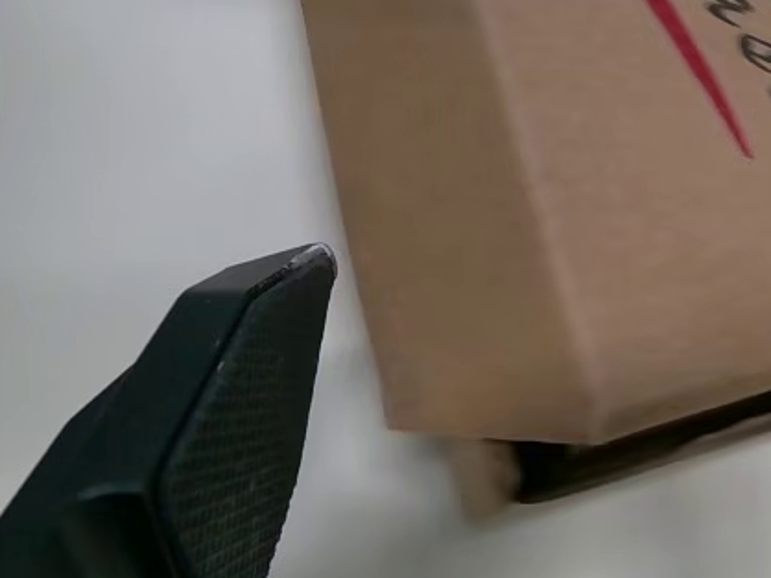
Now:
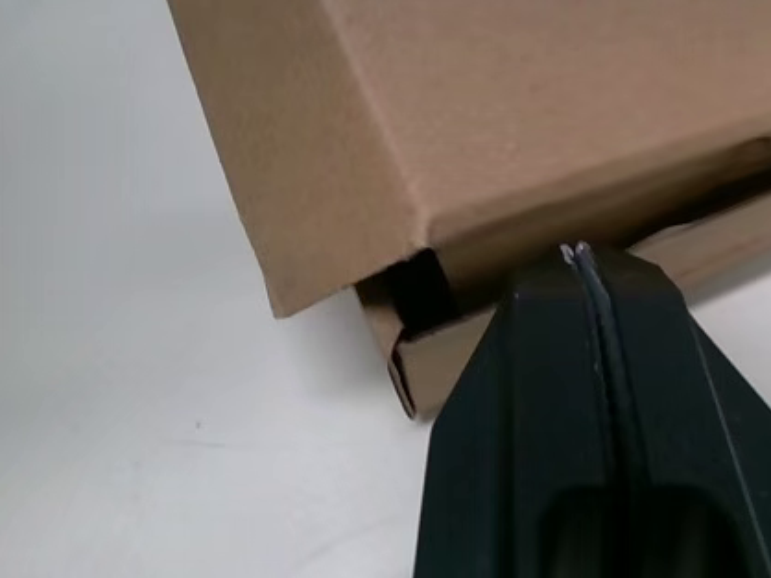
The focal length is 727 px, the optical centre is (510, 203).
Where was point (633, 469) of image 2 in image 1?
on the gripper
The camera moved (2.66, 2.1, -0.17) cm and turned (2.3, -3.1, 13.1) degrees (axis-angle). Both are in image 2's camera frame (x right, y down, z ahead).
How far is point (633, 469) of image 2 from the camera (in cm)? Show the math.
Same point in image 1: it moves with the camera, so can't triangulate
Estimated depth ≈ 6.0 cm
